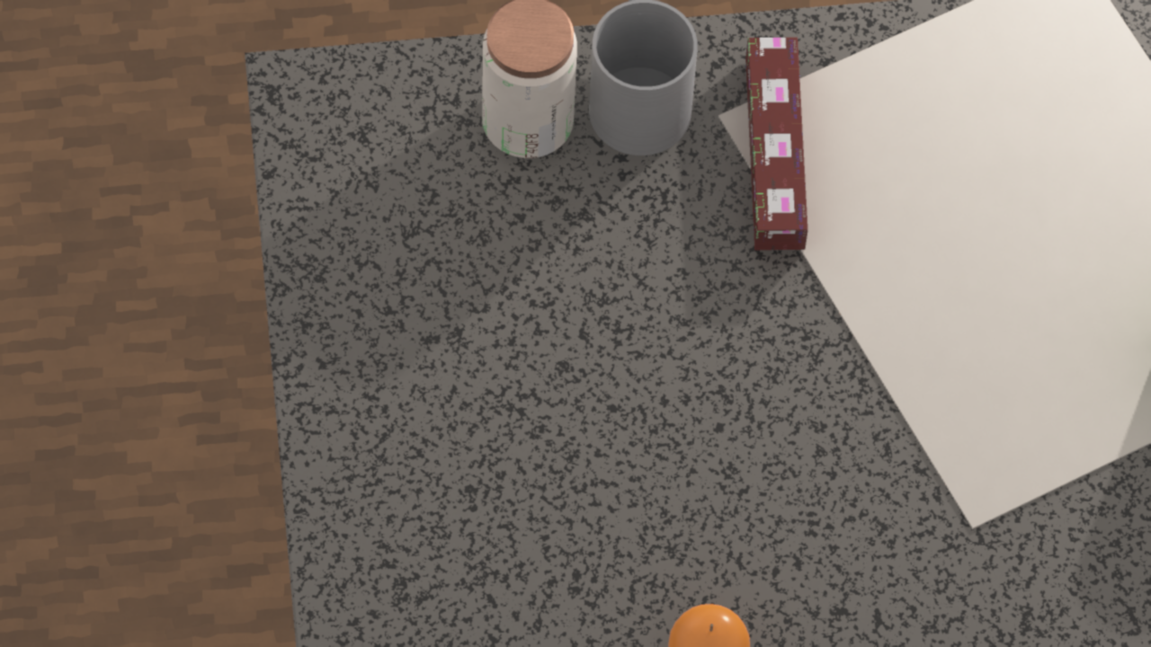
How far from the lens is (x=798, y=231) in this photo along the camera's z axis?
3.812 metres

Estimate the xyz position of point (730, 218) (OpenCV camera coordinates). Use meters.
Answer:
(0.130, -0.088, 3.856)

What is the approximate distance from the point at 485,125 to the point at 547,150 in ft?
0.186

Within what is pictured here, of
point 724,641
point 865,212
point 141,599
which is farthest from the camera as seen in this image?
point 141,599

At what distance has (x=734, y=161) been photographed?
388.1 cm

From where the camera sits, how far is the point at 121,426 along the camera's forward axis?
4668mm

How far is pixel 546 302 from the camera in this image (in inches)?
150.25

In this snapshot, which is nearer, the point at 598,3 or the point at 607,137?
the point at 607,137

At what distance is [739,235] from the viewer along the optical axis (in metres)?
3.849

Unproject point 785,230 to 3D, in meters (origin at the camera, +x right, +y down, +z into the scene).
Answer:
(0.174, -0.077, 3.810)

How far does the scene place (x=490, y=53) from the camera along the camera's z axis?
3764mm

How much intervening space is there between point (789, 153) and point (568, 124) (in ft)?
0.612

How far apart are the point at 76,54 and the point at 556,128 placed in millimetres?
1148

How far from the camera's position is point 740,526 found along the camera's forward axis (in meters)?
3.728

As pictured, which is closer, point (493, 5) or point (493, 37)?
point (493, 37)

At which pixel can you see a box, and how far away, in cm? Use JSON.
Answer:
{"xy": [776, 144], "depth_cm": 384.6}

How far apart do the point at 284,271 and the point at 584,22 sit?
113.7cm

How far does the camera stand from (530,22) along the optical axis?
3768mm
